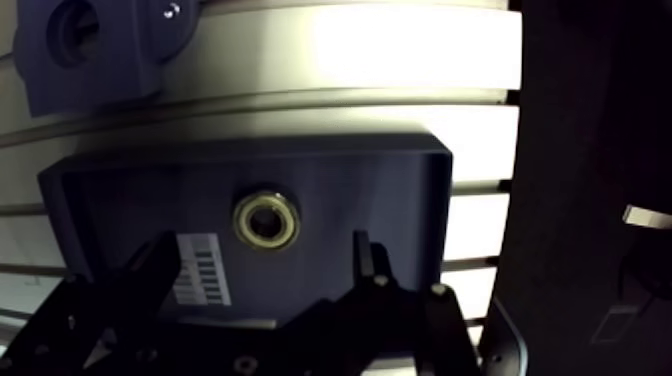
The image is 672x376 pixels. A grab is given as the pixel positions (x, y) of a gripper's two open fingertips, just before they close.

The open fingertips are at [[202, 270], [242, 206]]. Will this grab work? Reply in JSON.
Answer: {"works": false, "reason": "finger_hits_object"}

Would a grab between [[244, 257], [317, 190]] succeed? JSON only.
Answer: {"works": true}

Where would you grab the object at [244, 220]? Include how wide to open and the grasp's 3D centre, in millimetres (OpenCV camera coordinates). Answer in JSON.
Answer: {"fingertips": [[217, 200], [319, 231]], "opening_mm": 55, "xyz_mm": [-32, 9, 194]}

